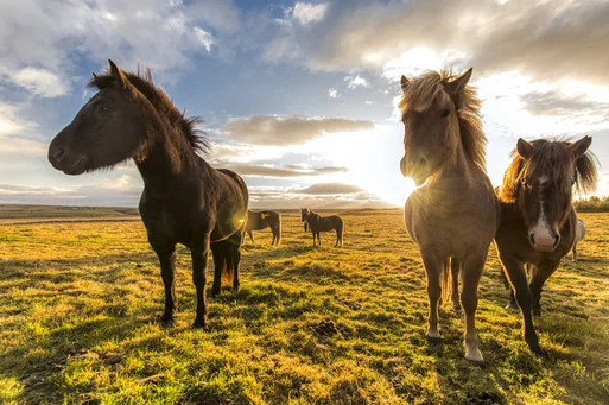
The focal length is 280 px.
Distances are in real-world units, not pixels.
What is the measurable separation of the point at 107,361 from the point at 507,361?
4.82 meters

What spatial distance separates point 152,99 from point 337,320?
467 cm

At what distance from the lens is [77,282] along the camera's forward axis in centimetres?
692

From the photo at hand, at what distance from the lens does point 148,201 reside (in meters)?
4.23

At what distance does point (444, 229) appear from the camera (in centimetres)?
363

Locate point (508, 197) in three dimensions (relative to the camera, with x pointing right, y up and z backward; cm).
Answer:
(312, 7, -405)

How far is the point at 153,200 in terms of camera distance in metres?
4.21

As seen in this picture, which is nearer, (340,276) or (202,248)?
(202,248)

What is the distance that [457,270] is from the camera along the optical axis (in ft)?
16.8

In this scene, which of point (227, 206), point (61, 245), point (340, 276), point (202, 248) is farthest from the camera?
point (61, 245)

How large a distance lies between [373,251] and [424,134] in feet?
45.7

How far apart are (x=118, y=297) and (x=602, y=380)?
7533 mm

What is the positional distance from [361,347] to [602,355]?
3.03 m

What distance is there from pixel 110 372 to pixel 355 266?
833 cm

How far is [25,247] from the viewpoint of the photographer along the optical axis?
1332 cm

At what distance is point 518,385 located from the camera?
2936 mm

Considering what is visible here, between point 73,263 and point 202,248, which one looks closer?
point 202,248

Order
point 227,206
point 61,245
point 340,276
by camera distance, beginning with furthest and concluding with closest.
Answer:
1. point 61,245
2. point 340,276
3. point 227,206

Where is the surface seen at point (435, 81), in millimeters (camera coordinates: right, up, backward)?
(1567, 1438, -3205)

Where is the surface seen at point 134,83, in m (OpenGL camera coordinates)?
(-2.47, 1.75, -4.27)

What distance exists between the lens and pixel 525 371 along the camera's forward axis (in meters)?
3.22

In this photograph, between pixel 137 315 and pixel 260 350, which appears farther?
pixel 137 315

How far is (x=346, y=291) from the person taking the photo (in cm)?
691
